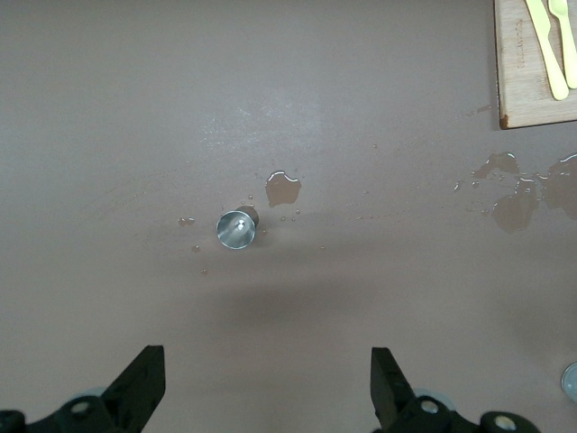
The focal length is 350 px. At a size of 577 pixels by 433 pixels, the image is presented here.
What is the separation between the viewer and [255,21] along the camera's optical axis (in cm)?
50.9

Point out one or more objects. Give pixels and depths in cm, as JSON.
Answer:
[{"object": "jigger", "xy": [236, 230], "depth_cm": 43.4}]

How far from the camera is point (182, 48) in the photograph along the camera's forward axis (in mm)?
511

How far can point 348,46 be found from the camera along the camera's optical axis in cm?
51.8

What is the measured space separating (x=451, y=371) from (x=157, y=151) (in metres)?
0.603

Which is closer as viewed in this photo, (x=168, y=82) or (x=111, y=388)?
(x=111, y=388)

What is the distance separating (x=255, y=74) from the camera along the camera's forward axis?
0.519 meters

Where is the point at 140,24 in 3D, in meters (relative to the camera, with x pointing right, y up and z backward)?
(-0.221, 0.285, -0.505)

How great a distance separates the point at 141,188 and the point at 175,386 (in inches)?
13.08

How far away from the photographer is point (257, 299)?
1.855ft

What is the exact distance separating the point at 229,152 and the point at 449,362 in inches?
19.87

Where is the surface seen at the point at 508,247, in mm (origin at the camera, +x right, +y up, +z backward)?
(355, -45, -566)

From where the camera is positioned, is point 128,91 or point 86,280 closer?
point 128,91

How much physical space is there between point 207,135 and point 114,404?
46.2cm

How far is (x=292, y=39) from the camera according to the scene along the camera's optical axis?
1.686ft

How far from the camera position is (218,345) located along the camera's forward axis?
573mm

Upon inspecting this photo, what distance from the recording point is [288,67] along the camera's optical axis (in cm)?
51.9
